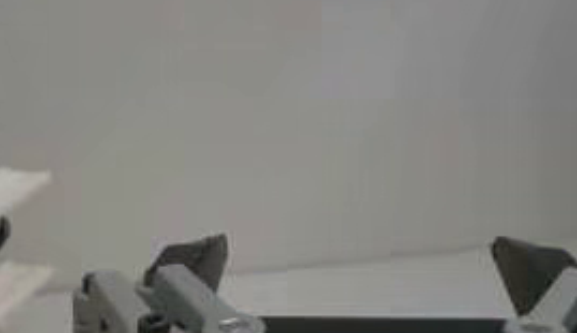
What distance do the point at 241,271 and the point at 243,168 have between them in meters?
0.111

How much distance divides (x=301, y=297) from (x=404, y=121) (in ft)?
0.667

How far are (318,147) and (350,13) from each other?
5.55 inches

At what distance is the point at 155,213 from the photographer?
0.759 m

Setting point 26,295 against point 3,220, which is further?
point 3,220

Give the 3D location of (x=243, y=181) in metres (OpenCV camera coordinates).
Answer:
(-0.046, 0.014, 0.745)

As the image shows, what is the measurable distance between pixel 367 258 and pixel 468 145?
16.1cm

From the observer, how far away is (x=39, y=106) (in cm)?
73.4

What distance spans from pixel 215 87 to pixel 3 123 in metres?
0.224

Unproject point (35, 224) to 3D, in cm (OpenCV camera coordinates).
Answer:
(-26.6, 5.8, 76.8)

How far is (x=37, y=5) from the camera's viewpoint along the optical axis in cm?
70.6

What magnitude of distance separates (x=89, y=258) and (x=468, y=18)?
471 millimetres

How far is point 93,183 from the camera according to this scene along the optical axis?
0.753 metres

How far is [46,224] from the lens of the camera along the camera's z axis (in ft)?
2.518

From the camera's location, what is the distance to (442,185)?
73.9cm

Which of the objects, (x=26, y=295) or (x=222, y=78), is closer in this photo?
(x=26, y=295)

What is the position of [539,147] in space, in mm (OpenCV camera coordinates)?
(264, -21, 725)

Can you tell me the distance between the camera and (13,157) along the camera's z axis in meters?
0.750

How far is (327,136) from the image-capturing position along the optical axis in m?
0.728

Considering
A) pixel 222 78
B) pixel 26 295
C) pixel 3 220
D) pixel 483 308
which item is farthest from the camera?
pixel 222 78

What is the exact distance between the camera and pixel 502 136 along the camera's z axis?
72.3 centimetres

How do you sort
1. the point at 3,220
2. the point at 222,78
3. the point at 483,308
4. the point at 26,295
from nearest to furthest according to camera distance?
the point at 26,295 → the point at 3,220 → the point at 483,308 → the point at 222,78

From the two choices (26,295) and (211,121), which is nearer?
(26,295)
